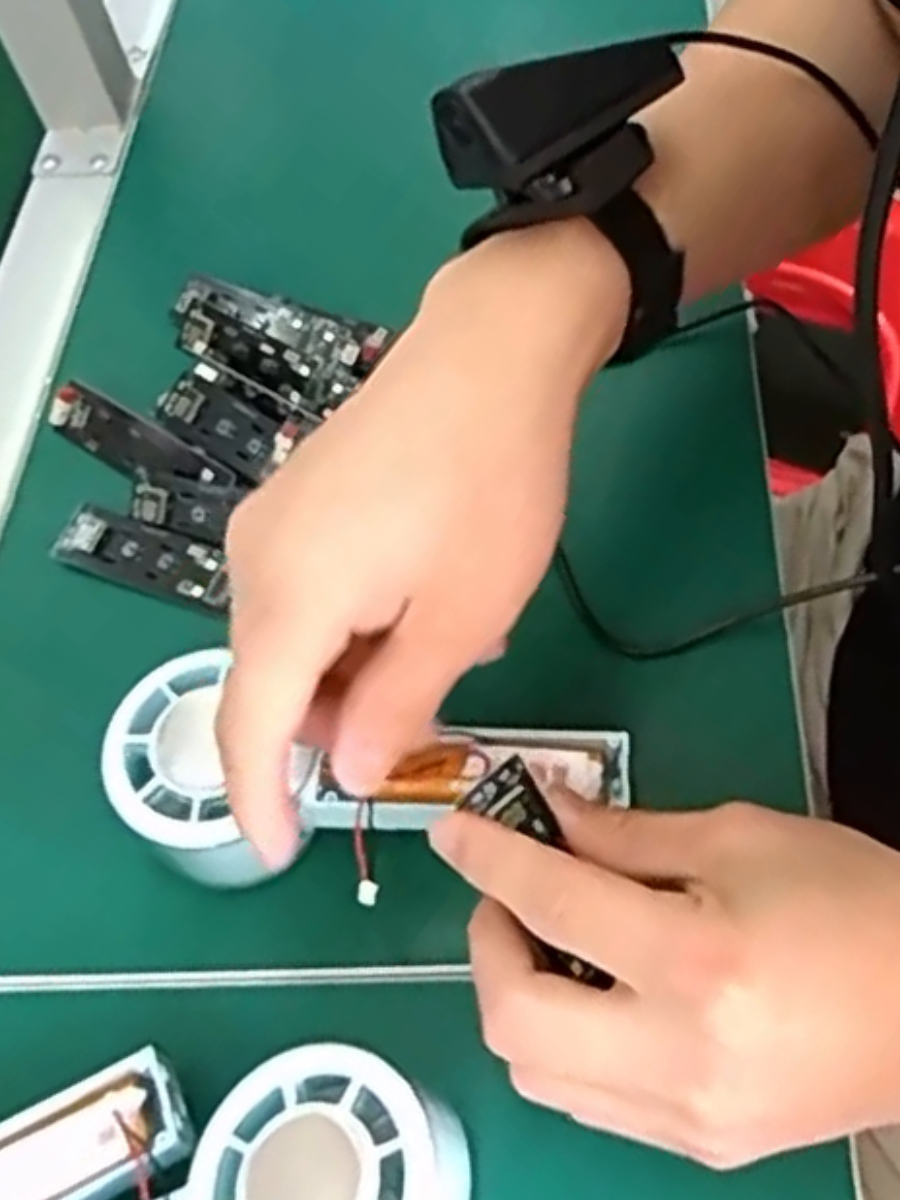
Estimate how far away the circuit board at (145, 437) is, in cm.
43.9
